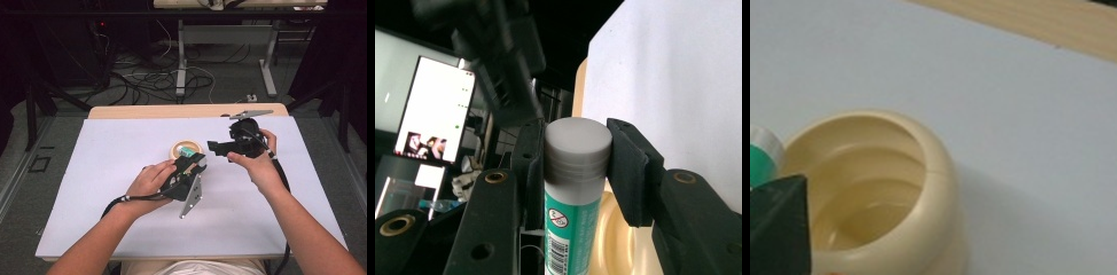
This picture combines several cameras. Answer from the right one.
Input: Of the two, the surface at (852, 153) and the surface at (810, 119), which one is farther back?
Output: surface at (810, 119)
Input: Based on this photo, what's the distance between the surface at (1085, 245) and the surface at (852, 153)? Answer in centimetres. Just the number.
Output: 15.5
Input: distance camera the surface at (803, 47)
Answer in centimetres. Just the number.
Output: 43.5
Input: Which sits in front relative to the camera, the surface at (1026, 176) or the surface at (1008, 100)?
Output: surface at (1026, 176)
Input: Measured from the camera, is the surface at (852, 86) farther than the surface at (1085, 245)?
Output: Yes
